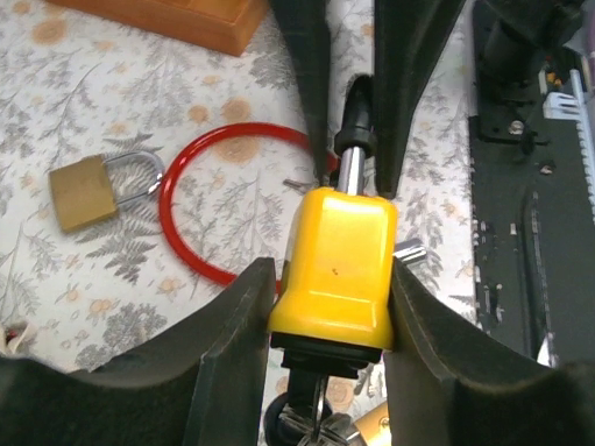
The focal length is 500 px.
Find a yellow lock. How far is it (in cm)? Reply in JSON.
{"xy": [330, 309], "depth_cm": 10.4}
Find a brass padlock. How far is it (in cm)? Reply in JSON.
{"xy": [83, 196], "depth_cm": 45.0}
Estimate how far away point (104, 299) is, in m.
0.425
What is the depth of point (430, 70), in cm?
15.4
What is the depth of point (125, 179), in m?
0.477
